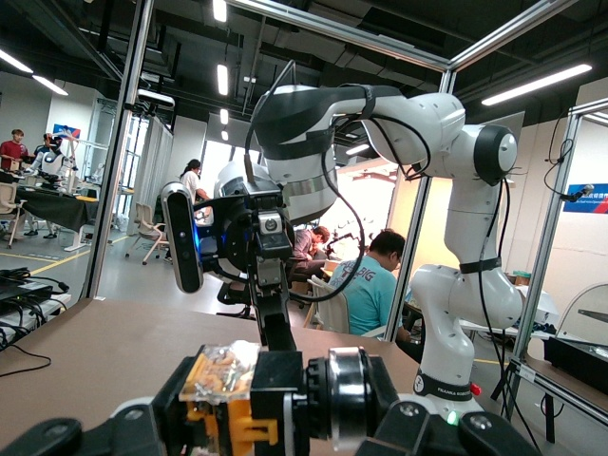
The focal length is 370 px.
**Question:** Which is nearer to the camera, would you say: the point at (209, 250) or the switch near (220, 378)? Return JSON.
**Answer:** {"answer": "switch near (220, 378)"}

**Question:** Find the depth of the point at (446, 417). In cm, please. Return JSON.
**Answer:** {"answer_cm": 79}

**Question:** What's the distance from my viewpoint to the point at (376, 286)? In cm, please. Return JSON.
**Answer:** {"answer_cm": 196}

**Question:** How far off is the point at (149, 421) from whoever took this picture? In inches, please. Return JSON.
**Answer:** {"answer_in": 4}

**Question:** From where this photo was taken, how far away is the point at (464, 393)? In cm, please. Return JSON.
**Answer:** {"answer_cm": 81}

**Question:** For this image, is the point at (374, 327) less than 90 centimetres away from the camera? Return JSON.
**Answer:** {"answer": false}

